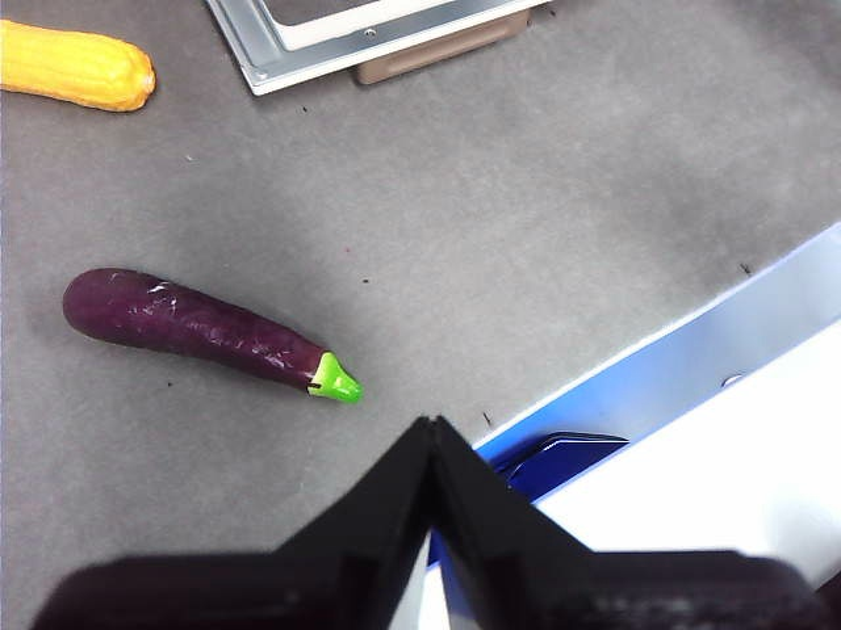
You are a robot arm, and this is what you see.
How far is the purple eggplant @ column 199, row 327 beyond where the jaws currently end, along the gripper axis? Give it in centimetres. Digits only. 19.0
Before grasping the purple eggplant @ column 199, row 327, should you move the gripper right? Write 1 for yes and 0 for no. 0
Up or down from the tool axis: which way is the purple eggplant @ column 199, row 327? down
